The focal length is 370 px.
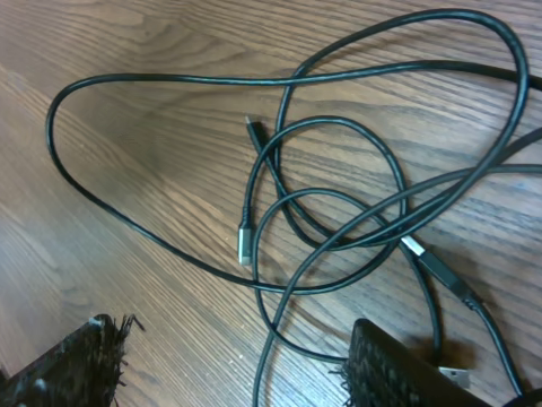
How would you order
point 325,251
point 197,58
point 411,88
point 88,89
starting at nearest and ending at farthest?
1. point 411,88
2. point 325,251
3. point 197,58
4. point 88,89

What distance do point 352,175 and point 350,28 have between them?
0.093 meters

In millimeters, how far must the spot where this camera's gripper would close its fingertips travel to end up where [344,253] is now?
148

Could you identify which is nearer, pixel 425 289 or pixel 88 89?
pixel 425 289

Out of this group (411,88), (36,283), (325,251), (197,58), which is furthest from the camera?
(36,283)

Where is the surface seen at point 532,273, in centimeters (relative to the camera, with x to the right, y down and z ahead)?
(12.5, 3.4, 18.7)

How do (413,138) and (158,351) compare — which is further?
(158,351)

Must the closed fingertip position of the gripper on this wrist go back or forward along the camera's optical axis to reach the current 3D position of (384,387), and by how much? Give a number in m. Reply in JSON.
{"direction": "back", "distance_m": 0.018}

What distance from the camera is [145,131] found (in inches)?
12.89

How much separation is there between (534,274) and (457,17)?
13.3 centimetres

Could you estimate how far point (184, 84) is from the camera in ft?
0.997

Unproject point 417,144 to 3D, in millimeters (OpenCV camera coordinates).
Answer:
(82, -33, 213)

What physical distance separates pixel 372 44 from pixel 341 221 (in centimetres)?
10.9

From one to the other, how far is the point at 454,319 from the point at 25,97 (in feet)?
1.714

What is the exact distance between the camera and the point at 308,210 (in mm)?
245

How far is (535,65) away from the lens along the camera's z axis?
0.615 ft

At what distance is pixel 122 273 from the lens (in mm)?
339

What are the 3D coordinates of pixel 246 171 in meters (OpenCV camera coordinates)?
(-0.019, -0.024, 0.270)

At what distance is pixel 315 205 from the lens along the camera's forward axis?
24.3 cm

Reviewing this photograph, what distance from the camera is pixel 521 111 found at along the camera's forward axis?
17.4 centimetres

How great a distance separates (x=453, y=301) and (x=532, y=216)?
0.057 metres

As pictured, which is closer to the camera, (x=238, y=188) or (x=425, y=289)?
(x=425, y=289)

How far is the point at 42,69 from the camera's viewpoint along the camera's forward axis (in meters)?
0.425

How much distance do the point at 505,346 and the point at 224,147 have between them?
0.690ft

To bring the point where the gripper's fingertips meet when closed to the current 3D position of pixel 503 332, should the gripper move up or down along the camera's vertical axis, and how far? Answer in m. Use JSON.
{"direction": "down", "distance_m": 0.030}

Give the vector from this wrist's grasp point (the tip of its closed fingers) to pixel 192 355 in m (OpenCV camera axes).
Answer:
(-0.056, 0.089, 0.199)

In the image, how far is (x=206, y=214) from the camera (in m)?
0.289
